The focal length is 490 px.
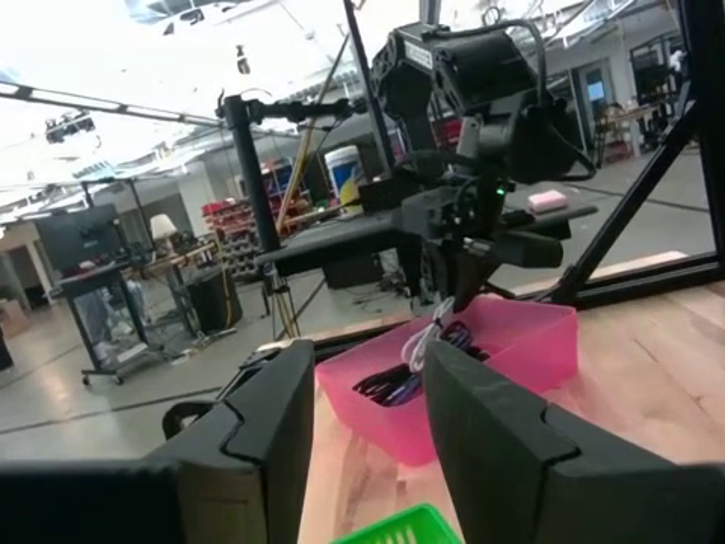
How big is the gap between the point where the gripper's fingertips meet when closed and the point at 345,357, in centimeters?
49.9

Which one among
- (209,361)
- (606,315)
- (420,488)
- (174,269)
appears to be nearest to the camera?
(420,488)

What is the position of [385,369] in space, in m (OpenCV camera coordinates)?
(0.028, 0.121, 0.612)

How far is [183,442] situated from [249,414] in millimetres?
11

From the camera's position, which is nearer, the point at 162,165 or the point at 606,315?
the point at 606,315

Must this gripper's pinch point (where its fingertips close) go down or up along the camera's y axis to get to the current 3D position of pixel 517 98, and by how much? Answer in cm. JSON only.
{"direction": "up", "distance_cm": 16.5}

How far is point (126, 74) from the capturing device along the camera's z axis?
4125mm

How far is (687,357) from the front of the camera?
1.693ft

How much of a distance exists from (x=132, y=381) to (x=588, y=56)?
463.7 centimetres

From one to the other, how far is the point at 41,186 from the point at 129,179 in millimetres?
865

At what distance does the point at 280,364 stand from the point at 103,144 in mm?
5175

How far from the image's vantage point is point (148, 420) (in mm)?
2492

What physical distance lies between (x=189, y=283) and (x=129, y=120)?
1992 millimetres

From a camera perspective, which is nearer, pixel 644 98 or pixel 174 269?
pixel 174 269

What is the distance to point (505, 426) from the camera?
0.070 m

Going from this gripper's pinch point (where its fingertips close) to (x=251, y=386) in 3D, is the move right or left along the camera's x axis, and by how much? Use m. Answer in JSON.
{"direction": "left", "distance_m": 0.020}

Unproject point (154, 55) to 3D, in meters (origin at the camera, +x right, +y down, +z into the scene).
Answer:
(-1.824, -1.899, 4.154)

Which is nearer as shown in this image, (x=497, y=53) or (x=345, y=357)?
(x=497, y=53)

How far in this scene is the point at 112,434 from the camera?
2.439 meters

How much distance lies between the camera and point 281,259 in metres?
1.142

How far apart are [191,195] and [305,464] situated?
4910mm

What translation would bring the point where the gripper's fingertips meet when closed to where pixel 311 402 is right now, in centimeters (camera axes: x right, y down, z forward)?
(-1.1, 0.4, -1.8)

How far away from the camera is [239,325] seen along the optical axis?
12.690 ft

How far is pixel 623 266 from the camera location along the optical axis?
788 millimetres

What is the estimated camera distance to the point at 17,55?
3.475 m

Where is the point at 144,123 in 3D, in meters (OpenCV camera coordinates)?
(-2.085, -1.417, 4.514)

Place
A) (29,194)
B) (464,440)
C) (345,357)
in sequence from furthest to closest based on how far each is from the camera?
1. (29,194)
2. (345,357)
3. (464,440)
